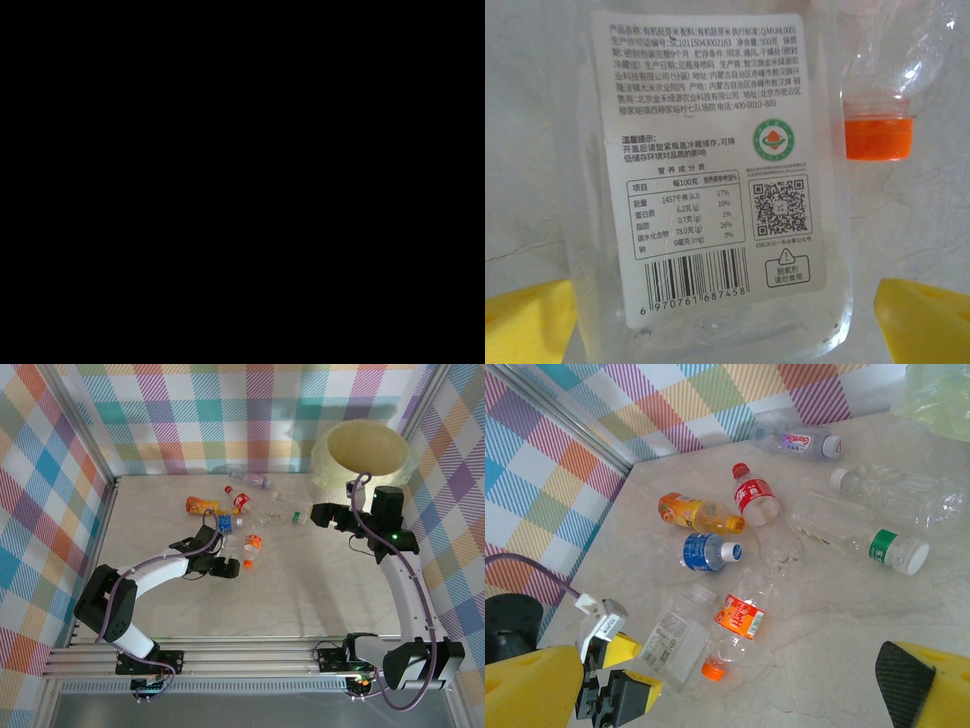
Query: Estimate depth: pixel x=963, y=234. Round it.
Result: Relative to the camera, pixel x=963, y=234 sits at a depth of 17 centimeters.
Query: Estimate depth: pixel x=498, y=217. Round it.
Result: Relative to the camera, pixel x=498, y=217 sits at a depth of 12 centimeters.
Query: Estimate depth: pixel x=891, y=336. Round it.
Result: Relative to the camera, pixel x=891, y=336 sits at a depth of 9 centimeters.
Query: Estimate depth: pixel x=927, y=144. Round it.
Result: Relative to the camera, pixel x=927, y=144 sits at a depth of 16 centimeters.
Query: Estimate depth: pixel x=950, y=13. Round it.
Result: Relative to the camera, pixel x=950, y=13 sits at a depth of 16 centimeters.
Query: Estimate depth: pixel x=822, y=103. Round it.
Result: Relative to the camera, pixel x=822, y=103 sits at a depth of 15 centimeters.
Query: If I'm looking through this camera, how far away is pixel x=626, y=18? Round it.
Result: Pixel x=626, y=18 has a depth from the camera of 8 centimeters.
